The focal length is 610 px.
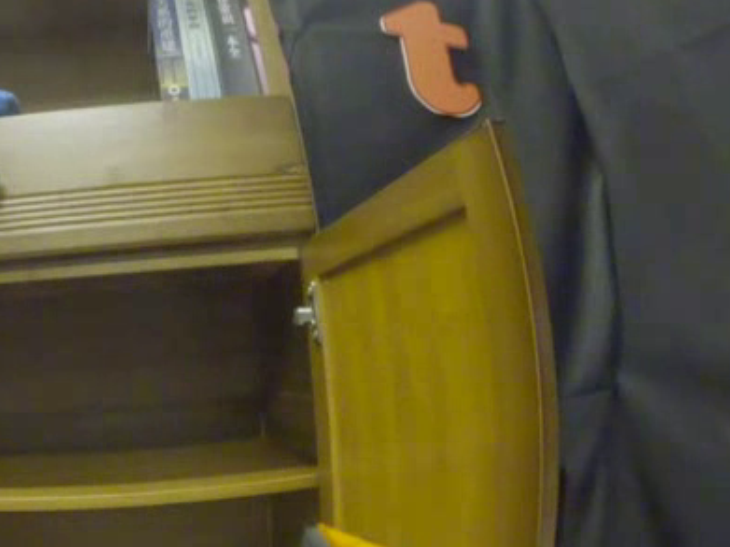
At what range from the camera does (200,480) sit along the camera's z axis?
492 millimetres

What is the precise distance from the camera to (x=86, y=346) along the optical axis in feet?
2.54

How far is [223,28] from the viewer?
64.5 cm

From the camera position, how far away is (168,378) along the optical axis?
2.682ft

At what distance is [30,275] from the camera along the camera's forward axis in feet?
1.39

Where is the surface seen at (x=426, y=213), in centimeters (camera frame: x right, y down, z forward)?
(3.4, -3.5, 31.8)

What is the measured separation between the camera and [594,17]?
1184 mm

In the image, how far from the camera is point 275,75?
57.3 cm

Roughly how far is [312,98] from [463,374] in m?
0.82

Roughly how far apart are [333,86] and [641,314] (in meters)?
0.75

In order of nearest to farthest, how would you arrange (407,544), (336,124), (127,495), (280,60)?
(407,544) < (127,495) < (280,60) < (336,124)

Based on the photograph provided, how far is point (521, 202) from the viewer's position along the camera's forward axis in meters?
0.26

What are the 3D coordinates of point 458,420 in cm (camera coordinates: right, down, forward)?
(5.3, 8.4, 30.6)

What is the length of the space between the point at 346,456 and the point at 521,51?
3.679 feet

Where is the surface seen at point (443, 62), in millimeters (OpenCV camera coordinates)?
(185, -465, 1137)

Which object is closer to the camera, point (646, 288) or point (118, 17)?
point (118, 17)

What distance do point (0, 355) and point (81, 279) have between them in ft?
1.30

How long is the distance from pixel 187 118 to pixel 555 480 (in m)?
0.43

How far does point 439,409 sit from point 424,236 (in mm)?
105

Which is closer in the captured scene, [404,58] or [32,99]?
[32,99]

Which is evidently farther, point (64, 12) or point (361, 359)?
point (64, 12)

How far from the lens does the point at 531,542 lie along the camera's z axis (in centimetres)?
24.2

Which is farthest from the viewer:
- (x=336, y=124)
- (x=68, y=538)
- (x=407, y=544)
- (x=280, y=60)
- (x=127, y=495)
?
(x=336, y=124)
